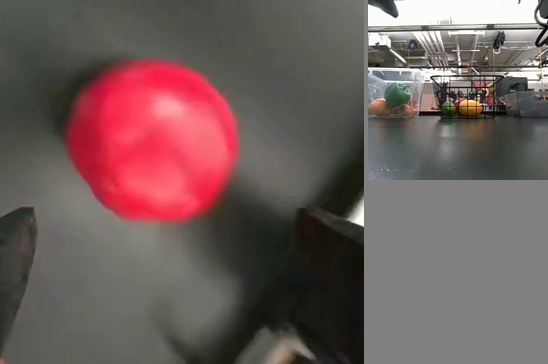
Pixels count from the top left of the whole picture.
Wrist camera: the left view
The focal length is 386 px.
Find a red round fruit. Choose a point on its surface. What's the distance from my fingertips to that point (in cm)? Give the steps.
Where the fingertips would meet: pixel (176, 229), depth ~ 10.9 cm
Red round fruit: pixel (152, 135), depth ~ 14.5 cm
Ahead = object depth - fingertip depth = 14.5 - 10.9 = 3.6 cm
Right of the fingertips ~ -0.6 cm
Down from the fingertips ~ -2.9 cm
Distance = sqrt(ahead**2 + right**2 + down**2) = sqrt(3.6**2 + (-0.6)**2 + (-2.9)**2) = 4.7 cm
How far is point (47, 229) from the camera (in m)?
0.202
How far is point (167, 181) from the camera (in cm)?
14.8
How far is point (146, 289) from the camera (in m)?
0.225
